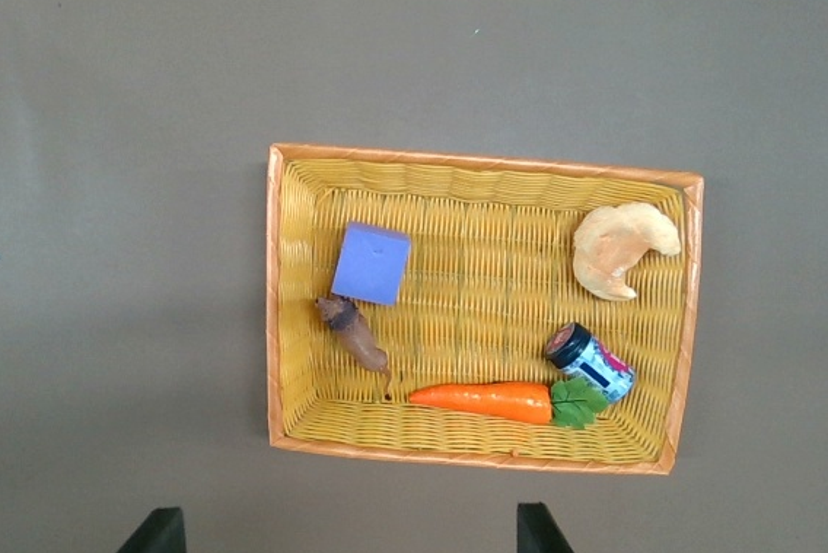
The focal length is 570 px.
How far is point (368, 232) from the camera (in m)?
0.51
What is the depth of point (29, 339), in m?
0.59
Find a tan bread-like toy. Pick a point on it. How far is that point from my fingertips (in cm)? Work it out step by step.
Where the fingertips would meet: pixel (354, 512), depth ≈ 16.4 cm
Tan bread-like toy: pixel (612, 240), depth ≈ 51.4 cm
Forward = object depth - fingertip depth = 51.4 - 16.4 = 35.0 cm
Right of the fingertips ≈ 21.4 cm
Down from the fingertips ≈ -12.1 cm
Total distance = sqrt(forward^2 + right^2 + down^2) = sqrt(35.0^2 + 21.4^2 + (-12.1)^2) = 42.8 cm
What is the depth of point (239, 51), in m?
0.55
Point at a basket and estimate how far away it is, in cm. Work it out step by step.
Position in the image: (490, 286)
Edges: (267, 297), (694, 326)
Apparent span = sqrt((694 - 267)^2 + (326 - 297)^2) = 428 px
Real span ≈ 39.2 cm
Distance = focal length * real span / apparent span = 570 * 39.2 / 428 = 52.2 cm
